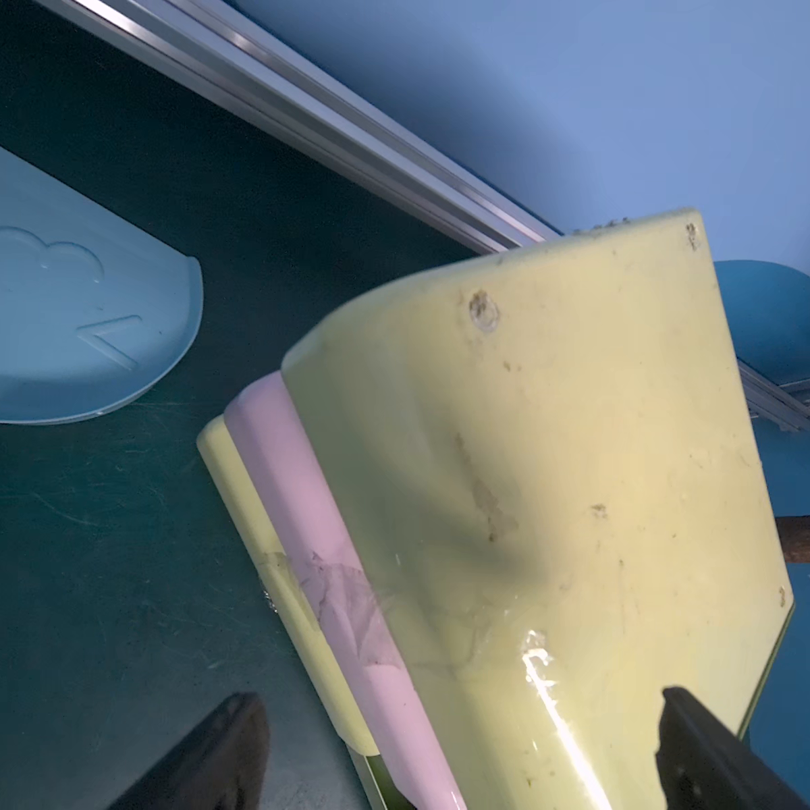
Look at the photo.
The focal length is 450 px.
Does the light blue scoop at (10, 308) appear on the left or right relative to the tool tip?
left
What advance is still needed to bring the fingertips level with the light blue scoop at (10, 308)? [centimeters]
16 centimeters
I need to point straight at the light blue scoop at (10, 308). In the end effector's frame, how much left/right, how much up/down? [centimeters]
23 centimeters to the left, 3 centimeters up
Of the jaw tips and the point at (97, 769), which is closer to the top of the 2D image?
the jaw tips
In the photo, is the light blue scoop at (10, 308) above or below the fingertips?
above
